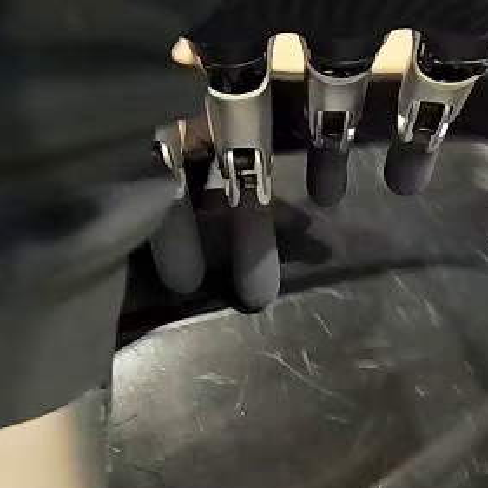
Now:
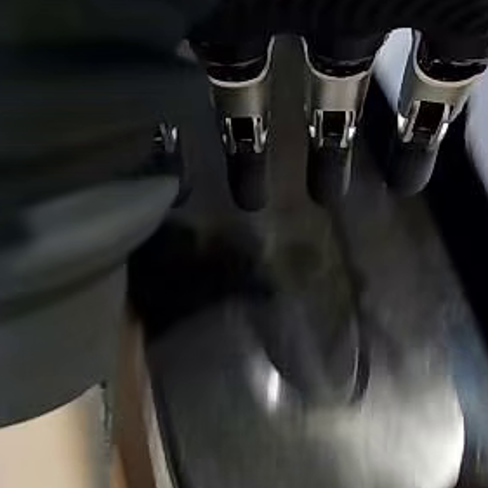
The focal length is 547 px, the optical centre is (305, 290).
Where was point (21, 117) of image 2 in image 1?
on the gripper
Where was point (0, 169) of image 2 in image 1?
on the gripper
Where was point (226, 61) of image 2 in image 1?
on the gripper
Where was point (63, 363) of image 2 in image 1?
on the gripper
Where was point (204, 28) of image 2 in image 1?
on the gripper
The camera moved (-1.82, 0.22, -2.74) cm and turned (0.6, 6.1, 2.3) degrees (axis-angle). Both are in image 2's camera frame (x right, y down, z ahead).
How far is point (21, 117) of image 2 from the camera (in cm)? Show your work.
Match in image 1: it moves with the camera, so can't triangulate
Estimated depth ≈ 4.6 cm
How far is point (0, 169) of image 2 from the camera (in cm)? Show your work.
Match in image 1: it moves with the camera, so can't triangulate
Estimated depth ≈ 4.8 cm
